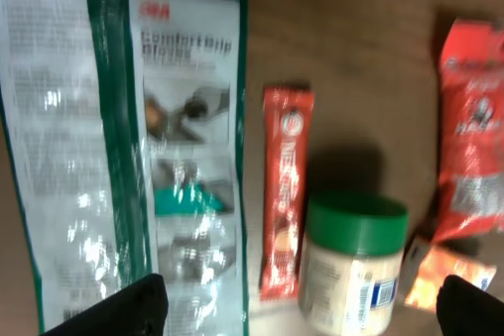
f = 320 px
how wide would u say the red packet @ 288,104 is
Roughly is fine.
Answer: 3 centimeters
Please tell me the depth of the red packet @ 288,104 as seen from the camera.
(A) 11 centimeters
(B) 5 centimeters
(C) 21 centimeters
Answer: (C)
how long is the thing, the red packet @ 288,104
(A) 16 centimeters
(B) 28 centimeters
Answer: (A)
